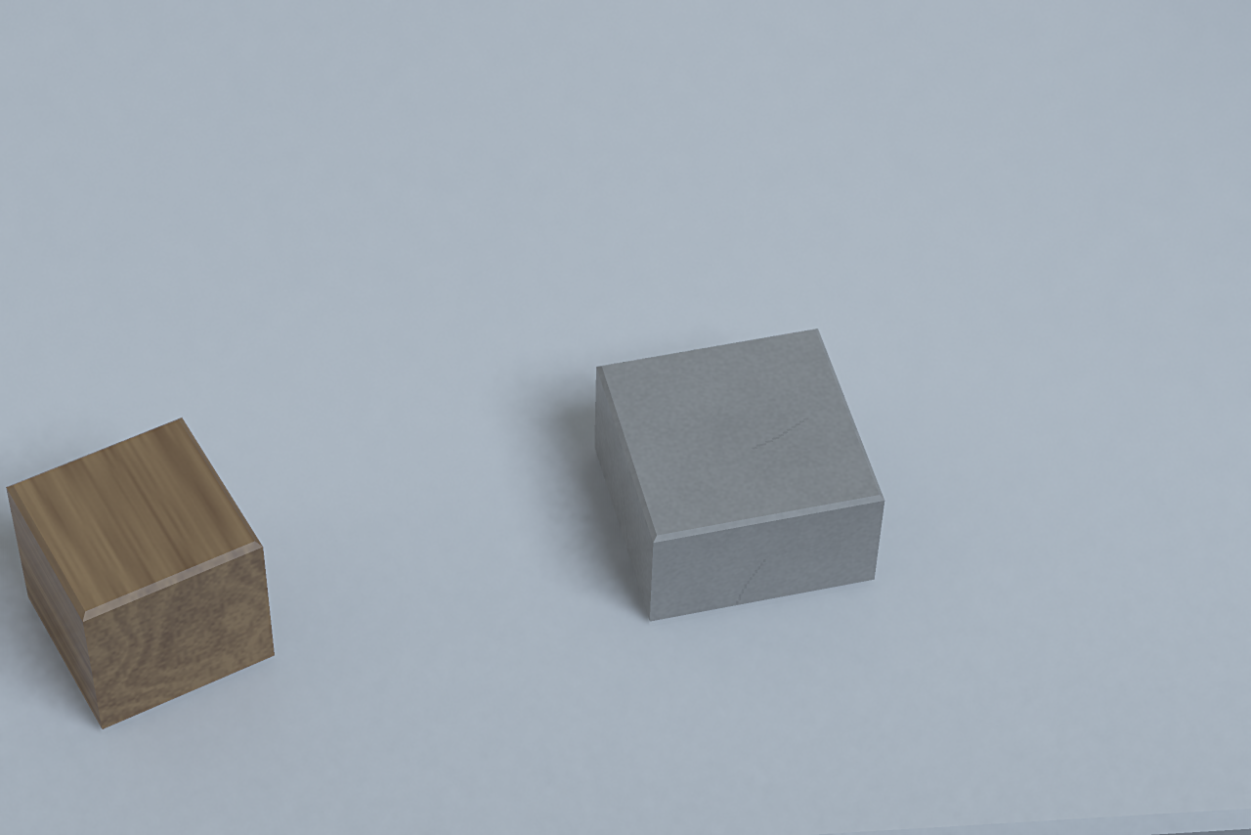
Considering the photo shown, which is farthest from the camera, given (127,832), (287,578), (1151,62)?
(1151,62)

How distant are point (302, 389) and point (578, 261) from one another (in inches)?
1.96

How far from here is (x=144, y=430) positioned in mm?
472

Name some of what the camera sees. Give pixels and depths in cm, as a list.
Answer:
- cube [143,571]: 42.2 cm

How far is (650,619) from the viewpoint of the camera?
0.450 meters

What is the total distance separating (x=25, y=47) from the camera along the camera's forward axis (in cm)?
52.6

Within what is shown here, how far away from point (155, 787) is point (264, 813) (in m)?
0.016

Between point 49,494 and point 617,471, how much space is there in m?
0.081

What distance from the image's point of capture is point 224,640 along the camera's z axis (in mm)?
436

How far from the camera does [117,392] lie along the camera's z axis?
477 millimetres

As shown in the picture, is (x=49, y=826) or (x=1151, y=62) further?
(x=1151, y=62)

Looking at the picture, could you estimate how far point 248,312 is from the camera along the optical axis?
19.23 inches

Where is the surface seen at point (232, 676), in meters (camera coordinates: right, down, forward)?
(-0.055, 0.036, 0.443)

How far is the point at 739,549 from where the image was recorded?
1.452 feet

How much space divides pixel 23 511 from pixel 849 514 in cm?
11.4

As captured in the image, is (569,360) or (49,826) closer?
(49,826)

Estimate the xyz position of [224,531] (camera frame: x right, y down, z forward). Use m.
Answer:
(-0.054, 0.015, 0.427)

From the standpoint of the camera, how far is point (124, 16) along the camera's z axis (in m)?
0.532
